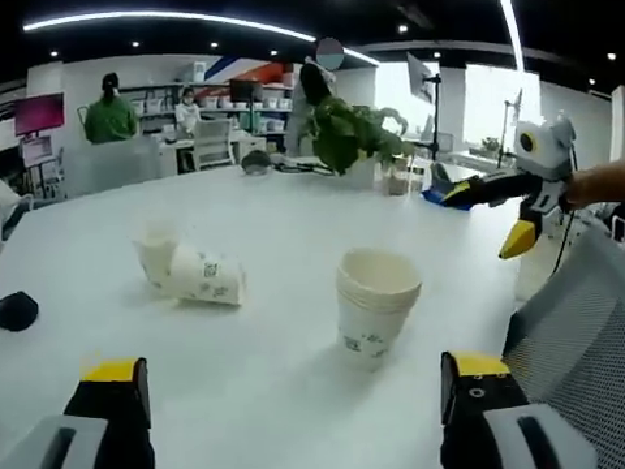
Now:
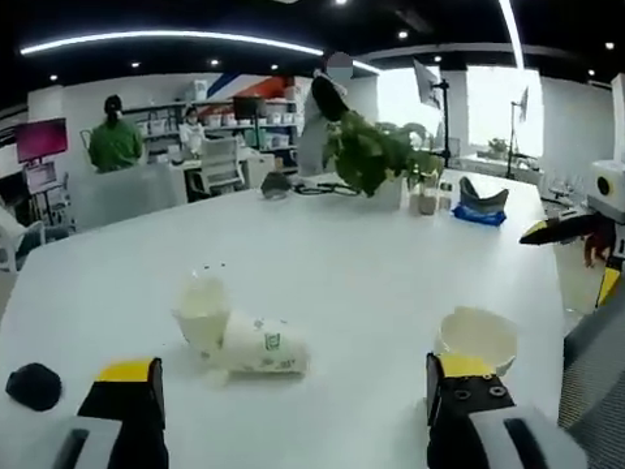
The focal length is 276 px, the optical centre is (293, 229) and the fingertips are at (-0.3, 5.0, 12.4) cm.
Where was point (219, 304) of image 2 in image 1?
[170, 237]
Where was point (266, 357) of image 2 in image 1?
[203, 283]
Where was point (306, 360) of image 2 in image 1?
[238, 288]
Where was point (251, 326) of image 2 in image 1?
[196, 257]
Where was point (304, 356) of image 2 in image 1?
[236, 285]
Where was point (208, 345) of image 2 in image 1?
[160, 276]
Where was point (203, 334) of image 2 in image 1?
[156, 264]
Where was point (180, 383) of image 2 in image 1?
[136, 308]
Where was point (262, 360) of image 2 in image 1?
[200, 286]
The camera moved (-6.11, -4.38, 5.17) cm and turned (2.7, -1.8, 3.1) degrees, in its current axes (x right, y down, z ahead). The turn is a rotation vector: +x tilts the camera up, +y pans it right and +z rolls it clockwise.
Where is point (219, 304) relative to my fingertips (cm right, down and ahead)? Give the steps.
Same point in image 1: (170, 237)
Lens distortion: small
Without the rotation = (170, 237) rotated by (-2.7, 1.8, -3.1) degrees = (181, 256)
Disparity in y = 256 − 304 = -48 px
Pixels from centre = 256 − 229 = 27 px
Depth = (focal length × move down − pixels from centre × move ahead) / disparity = (276 × (-4.38) − 27 × 5.17) / (-48) = (-1208.88 − 139.59) / (-48) = -1348.47 / (-48) = 28.1 cm
Right of the camera ≈ -8.0 cm
Down from the camera ≈ 8.0 cm
From the fingertips = (right, down, depth) − fingertips = (-8.0, 8.0, 28.1) − (-0.3, 5.0, 12.4) = (-7.7, 3.0, 15.7) cm
Between the fingers? no
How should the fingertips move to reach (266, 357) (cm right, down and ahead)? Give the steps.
Same point in image 1: (203, 283)
Lens distortion: too large to triangulate
Depth ≈ 25.3 cm
Right of the camera ≈ -2.7 cm
Down from the camera ≈ 12.7 cm
From the fingertips = (right, down, depth) − fingertips = (-2.7, 12.7, 25.3) − (-0.3, 5.0, 12.4) = (-2.4, 7.7, 12.9) cm
Between the fingers? no
